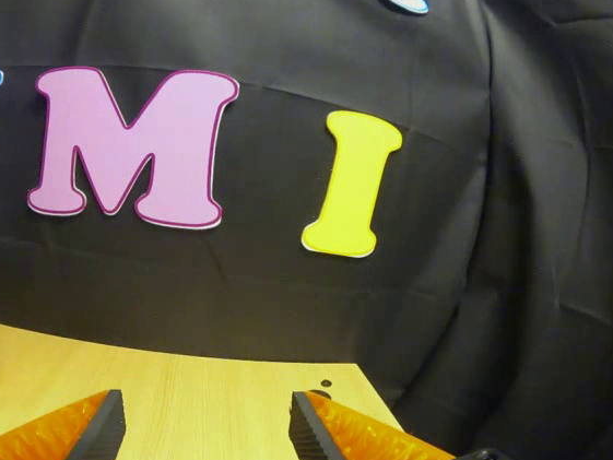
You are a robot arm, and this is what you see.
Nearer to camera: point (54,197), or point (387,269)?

point (54,197)

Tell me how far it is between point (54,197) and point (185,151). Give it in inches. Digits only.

9.6

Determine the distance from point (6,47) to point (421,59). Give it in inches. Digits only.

33.0

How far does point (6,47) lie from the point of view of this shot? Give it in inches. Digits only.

14.5

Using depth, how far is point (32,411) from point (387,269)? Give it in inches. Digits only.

28.5

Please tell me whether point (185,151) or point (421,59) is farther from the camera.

point (421,59)

